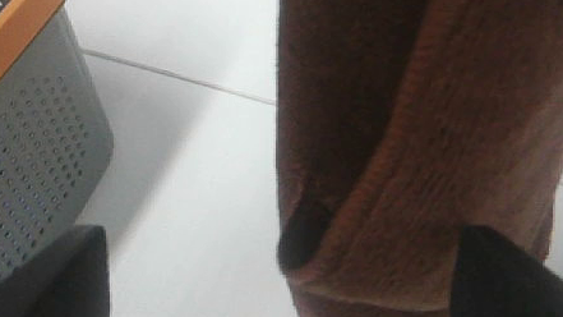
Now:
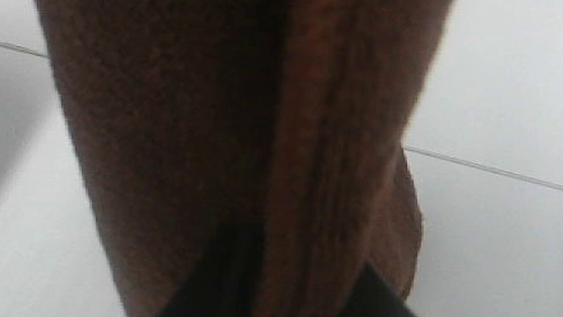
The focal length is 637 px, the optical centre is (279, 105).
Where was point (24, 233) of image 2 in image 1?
[172, 234]
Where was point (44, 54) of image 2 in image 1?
[186, 77]
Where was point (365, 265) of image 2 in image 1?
on the gripper
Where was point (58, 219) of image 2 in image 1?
[200, 223]
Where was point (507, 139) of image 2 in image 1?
out of view
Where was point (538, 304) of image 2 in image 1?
out of view
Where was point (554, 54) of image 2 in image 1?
out of view
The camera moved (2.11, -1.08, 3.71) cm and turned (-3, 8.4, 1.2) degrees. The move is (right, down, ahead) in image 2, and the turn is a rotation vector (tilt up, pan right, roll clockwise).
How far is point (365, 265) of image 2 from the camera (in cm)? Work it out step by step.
Match in image 1: it moves with the camera, so can't triangulate
Estimated depth: about 9.9 cm
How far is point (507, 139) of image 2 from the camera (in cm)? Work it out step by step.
Match in image 1: out of view, so can't triangulate
Estimated depth: about 44.9 cm
